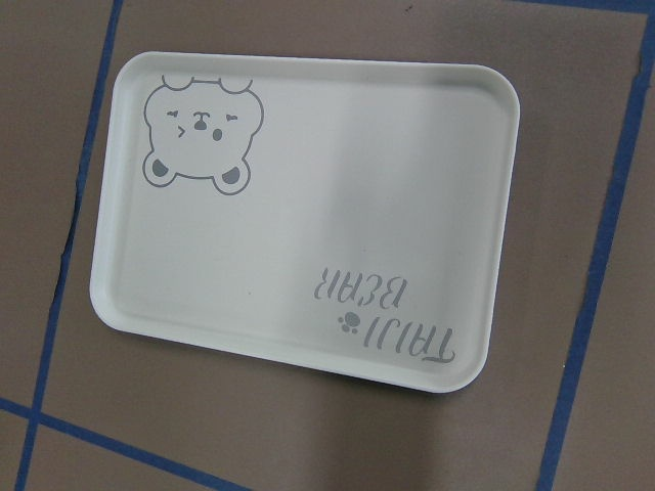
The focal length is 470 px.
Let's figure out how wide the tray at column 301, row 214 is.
Approx. 12.1 inches
